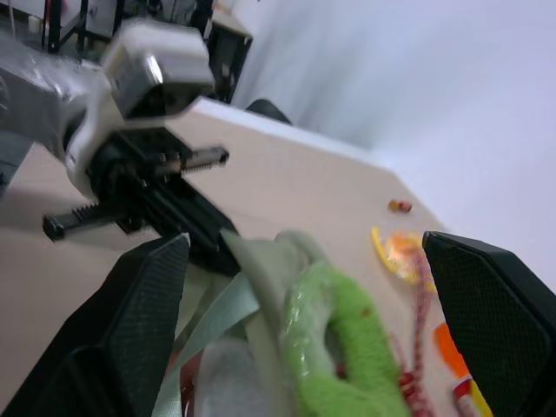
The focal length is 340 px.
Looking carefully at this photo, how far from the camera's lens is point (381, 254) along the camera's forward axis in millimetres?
486

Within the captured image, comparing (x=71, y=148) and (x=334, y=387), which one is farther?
(x=71, y=148)

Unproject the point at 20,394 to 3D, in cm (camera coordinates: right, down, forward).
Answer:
(-4.0, 2.9, 5.4)

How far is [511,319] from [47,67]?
26.6cm

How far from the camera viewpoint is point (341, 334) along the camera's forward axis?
0.482 feet

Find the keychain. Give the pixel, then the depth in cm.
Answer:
(348, 347), 14.3 cm

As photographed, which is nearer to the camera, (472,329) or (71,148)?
(472,329)

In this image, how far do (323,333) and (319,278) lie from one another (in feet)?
0.078

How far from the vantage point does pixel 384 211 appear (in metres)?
0.681

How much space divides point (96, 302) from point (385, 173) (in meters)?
0.895

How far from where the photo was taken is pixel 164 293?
82 mm

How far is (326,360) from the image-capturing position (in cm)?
13.1

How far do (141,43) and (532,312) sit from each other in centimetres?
16.6

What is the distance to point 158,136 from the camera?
205mm

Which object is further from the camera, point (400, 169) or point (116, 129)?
point (400, 169)

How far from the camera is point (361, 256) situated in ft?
1.632

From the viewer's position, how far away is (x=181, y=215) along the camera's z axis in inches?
7.17

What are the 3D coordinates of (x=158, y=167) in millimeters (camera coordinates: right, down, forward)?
(-63, -23, 187)
